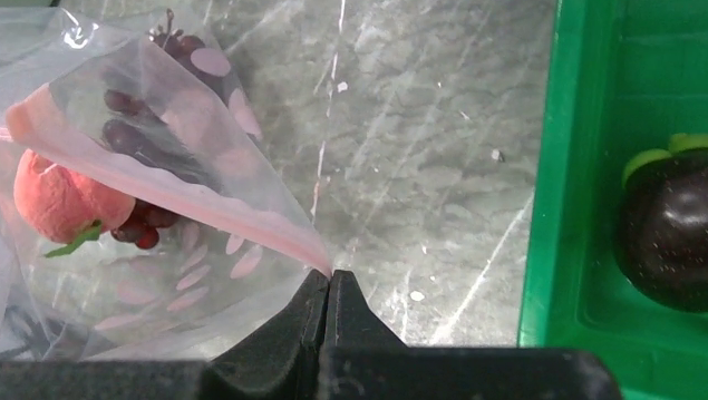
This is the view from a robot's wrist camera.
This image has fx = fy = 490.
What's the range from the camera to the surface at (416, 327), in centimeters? 29.1
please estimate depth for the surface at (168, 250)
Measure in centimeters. 39.4
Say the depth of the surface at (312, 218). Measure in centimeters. 33.3
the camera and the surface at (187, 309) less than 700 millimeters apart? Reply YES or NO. YES.
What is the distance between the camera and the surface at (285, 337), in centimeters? 8.9
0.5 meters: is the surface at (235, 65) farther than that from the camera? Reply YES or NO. NO.
